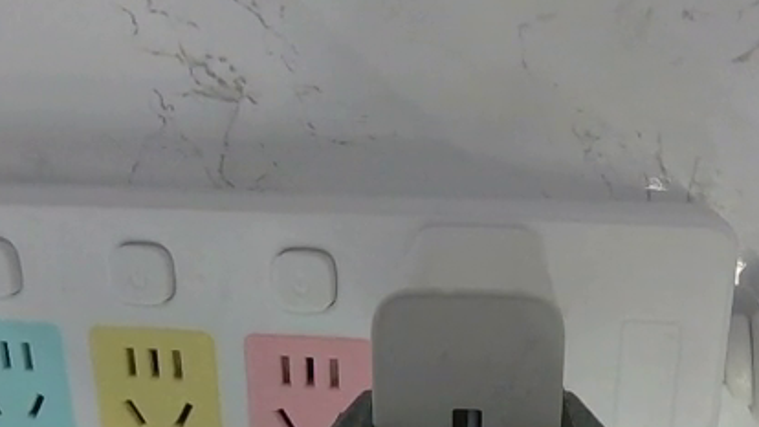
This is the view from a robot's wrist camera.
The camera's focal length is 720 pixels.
Question: Which arrow key, right or left, moves a cursor on this image from the white power strip toward the plug?
Answer: left

Question: Which thirds line could the white power strip reach without crossing the centre of the frame: right or left?
Answer: right

Question: After the wrist spins the camera half a turn around its viewing axis, where would the plug be relative to the pink socket: left or right?
Answer: left

Question: If someone said the camera shows the pink socket on the gripper's right, would you disagree or agree?
Answer: disagree

